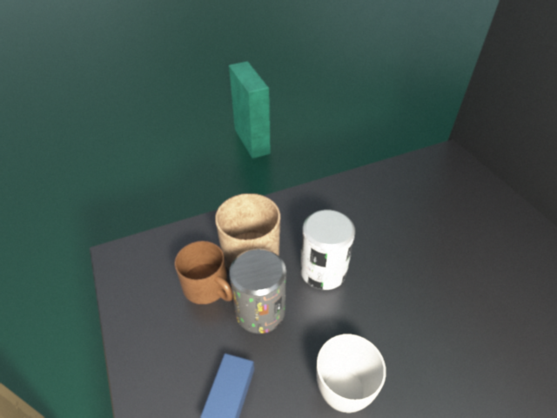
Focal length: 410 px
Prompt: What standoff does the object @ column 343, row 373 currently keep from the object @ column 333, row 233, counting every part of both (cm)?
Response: 11.2

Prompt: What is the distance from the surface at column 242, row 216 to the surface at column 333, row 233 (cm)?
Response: 17.5

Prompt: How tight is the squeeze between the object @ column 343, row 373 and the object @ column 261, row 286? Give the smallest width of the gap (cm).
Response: 8.5

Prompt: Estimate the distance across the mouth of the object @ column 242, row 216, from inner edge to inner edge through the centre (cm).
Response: 9.3

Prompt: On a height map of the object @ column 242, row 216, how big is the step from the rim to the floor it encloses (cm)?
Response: 9.0

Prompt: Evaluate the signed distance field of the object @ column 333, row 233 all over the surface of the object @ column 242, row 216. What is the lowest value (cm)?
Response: 3.8

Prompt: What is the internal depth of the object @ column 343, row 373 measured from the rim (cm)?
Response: 7.5

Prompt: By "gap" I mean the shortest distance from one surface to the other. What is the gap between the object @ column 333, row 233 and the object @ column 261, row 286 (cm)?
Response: 5.0

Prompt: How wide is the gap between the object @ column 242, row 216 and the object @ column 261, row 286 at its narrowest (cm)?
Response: 2.2

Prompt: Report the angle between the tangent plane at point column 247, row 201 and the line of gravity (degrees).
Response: 1

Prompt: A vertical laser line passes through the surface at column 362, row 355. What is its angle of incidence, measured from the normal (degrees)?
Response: 82

